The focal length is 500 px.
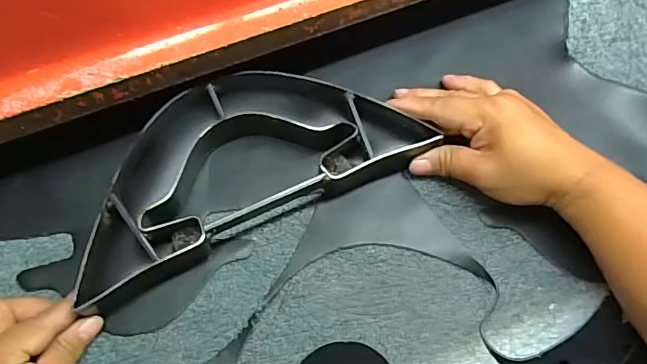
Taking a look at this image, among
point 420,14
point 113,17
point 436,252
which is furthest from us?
point 420,14

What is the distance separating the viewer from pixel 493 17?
0.456 metres

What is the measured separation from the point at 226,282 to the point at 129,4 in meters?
0.197

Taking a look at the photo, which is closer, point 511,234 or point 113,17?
point 113,17

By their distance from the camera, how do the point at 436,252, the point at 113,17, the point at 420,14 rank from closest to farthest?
the point at 113,17 → the point at 436,252 → the point at 420,14

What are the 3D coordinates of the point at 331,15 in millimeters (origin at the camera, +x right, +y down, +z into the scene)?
(6, -126, 378)

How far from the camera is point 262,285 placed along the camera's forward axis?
35.2cm

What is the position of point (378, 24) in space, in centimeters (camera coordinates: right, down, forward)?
(4.9, -13.9, 43.9)

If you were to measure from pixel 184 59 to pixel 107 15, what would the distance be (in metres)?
0.055

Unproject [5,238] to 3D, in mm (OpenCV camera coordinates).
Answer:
(-233, 41, 366)

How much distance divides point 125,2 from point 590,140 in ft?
1.206

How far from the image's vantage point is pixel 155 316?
0.342 metres

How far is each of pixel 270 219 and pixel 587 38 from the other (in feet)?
1.075

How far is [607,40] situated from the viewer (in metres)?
0.448

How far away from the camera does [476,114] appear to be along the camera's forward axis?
0.344m

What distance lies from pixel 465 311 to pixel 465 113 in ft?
0.451

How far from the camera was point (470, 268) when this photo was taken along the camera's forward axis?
0.356 metres

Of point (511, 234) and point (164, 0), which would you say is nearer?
point (164, 0)

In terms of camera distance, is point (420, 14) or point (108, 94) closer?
point (108, 94)

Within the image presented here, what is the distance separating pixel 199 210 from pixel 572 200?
260 mm

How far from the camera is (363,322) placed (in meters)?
0.342

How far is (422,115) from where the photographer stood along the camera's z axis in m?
0.361

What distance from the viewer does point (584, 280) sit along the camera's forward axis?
354mm
